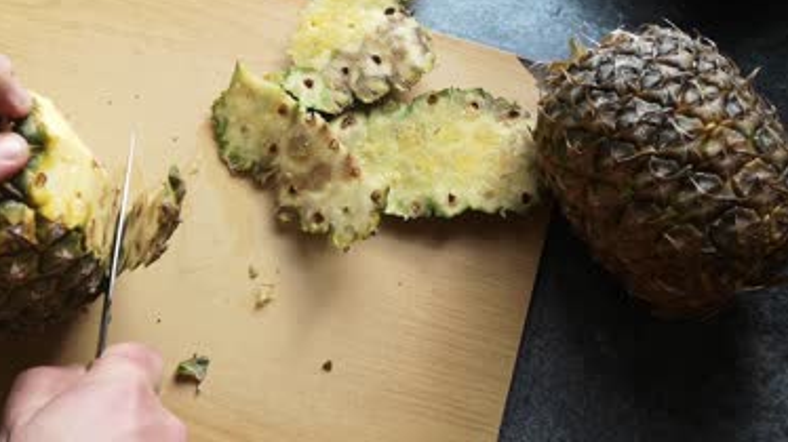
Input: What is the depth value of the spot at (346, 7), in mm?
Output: approximately 715mm
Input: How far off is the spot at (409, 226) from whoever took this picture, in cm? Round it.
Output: approximately 70cm
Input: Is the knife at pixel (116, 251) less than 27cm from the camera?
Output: no
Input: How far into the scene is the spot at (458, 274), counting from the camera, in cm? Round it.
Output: approximately 69cm
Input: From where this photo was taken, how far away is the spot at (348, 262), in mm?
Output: approximately 691mm
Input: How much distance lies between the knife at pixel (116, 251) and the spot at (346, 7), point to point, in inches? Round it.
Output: approximately 6in
